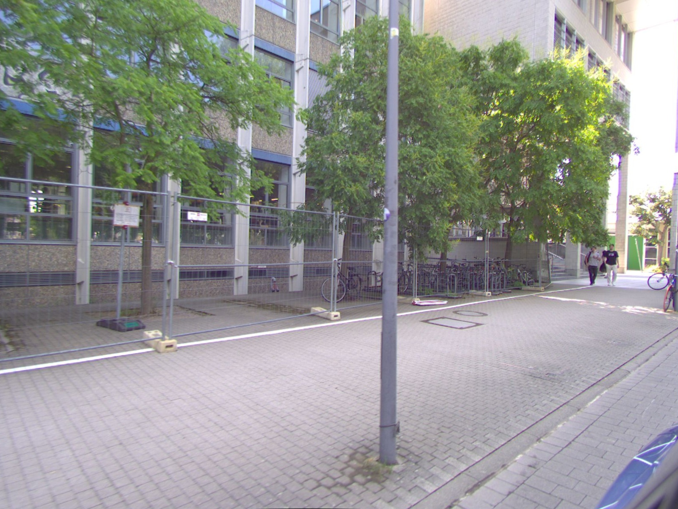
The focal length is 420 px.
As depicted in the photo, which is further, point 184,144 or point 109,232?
point 109,232

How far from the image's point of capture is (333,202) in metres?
8.83

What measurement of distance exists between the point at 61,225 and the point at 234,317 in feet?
24.8

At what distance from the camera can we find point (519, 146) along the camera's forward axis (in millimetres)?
15273

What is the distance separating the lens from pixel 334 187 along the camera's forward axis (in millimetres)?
8815

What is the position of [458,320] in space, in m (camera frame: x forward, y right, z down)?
(8.68, 2.40, 1.27)

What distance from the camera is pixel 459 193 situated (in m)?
10.5

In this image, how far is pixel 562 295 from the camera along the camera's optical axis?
44.8 ft

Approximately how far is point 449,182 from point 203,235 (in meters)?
9.20

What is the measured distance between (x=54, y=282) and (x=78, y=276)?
24.2 inches

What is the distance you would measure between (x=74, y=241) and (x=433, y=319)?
406 inches

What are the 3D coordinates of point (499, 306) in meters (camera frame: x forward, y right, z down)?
(10.69, 3.94, 1.23)

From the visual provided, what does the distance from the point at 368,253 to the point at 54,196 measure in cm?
1378

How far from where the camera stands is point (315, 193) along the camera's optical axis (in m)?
11.2

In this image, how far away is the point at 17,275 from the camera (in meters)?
10.9

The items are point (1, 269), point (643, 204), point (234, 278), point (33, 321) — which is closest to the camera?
point (33, 321)

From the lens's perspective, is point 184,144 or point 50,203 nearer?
point 184,144

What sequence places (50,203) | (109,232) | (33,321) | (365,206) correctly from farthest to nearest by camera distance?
(109,232), (50,203), (365,206), (33,321)

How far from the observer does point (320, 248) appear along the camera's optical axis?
18.9 m

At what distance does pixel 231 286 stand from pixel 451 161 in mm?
9438

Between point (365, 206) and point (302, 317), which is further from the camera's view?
point (365, 206)

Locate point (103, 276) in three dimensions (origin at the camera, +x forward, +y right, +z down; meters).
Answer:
(12.48, -7.26, 0.65)

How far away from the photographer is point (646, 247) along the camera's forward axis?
44773 mm
